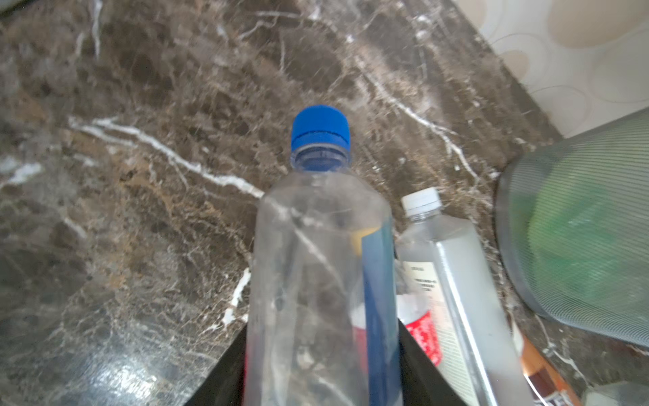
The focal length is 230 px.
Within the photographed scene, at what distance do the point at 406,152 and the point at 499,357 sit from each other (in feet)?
0.615

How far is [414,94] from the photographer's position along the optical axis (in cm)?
27.3

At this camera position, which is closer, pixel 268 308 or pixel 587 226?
pixel 268 308

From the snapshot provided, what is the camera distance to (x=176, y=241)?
0.531 ft

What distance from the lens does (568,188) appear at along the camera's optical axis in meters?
0.223

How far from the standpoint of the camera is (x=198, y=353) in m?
0.155

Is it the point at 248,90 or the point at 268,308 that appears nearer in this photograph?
the point at 268,308

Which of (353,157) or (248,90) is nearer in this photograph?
(248,90)

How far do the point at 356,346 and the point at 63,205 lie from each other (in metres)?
0.194

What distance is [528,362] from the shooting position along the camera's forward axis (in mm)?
204

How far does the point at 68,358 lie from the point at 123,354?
0.026m

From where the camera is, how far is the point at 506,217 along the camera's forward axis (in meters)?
0.271

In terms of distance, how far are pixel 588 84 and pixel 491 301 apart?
41.3cm

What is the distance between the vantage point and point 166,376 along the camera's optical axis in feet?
0.483

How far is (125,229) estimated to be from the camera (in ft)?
0.501

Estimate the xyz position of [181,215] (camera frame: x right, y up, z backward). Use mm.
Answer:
(-103, -8, -165)

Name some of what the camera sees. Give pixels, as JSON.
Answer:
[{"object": "clear blue-capped bottle", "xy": [321, 246]}]

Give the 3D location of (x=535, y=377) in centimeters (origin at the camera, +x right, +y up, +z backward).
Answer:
(19.0, -14.4, -20.0)
